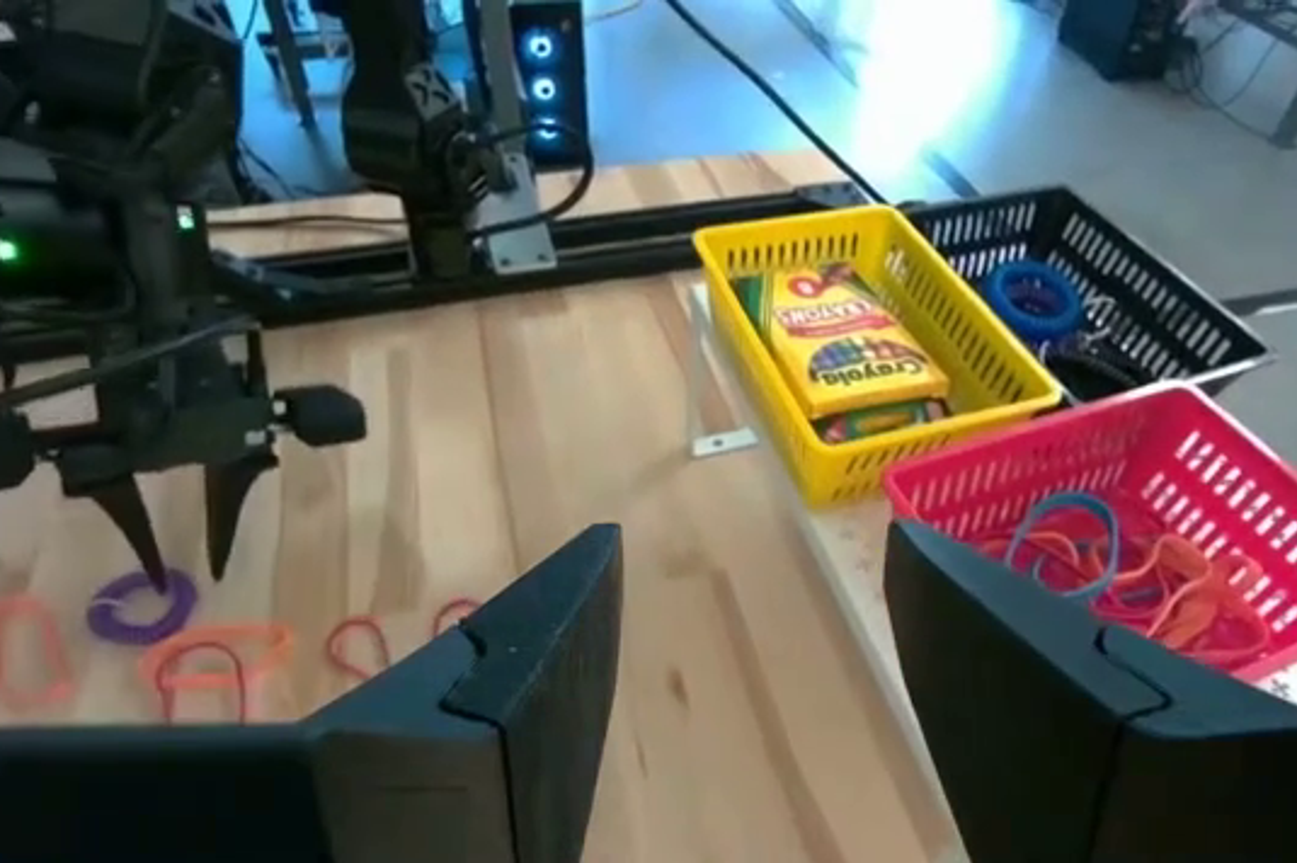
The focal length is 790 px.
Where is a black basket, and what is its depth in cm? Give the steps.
Location: (1176, 330)
Opposite edges: (951, 201), (1261, 362)
Apparent size = √((1261 − 951)² + (362 − 201)²) = 349 px
True size ≈ 16.5 cm
Distance from the camera = focal length × true size / apparent size = 790 × 16.5 / 349 = 37.3 cm
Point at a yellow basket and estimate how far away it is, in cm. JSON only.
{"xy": [1004, 386], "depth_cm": 34.3}
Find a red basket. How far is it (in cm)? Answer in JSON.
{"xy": [1150, 447], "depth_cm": 33.8}
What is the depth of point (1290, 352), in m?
1.994
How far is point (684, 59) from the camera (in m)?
3.098
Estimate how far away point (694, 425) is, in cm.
56.2
